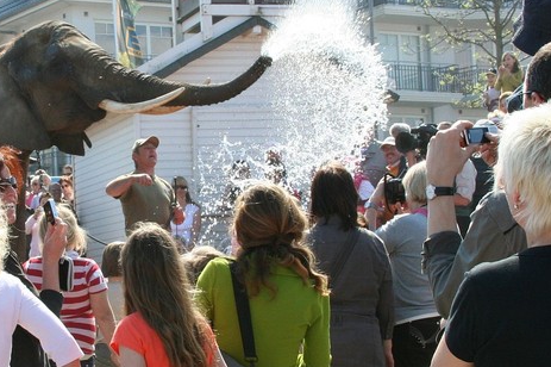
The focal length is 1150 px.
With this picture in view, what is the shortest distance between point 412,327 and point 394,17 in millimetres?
38050

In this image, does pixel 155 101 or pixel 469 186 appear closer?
pixel 469 186

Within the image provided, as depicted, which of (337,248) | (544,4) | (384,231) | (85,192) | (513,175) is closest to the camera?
(513,175)

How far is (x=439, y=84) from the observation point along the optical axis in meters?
45.2

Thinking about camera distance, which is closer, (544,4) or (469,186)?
(544,4)

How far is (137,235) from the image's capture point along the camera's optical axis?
4519 millimetres

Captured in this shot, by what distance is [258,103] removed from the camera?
21.4m

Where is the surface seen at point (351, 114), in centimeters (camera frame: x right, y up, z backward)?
(140, 127, -2144)

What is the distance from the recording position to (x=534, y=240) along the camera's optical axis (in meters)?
3.07

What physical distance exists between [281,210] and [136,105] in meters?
4.76

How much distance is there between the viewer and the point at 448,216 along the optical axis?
3711 millimetres

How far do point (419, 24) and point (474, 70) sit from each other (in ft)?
10.9

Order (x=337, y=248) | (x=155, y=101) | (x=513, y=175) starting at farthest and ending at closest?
1. (x=155, y=101)
2. (x=337, y=248)
3. (x=513, y=175)

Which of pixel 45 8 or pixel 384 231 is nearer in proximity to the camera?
pixel 384 231

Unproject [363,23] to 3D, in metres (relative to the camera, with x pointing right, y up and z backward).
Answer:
(3.15, 5.77, -41.84)

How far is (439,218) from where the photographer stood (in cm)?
371

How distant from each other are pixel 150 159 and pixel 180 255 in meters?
4.75

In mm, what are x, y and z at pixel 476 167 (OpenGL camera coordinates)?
(1500, 121, -8798)

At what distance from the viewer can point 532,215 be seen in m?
3.04

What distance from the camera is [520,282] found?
297 cm

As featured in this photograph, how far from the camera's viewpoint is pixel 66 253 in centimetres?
667

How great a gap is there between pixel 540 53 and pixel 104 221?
1937cm

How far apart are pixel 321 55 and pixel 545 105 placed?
60.9 feet
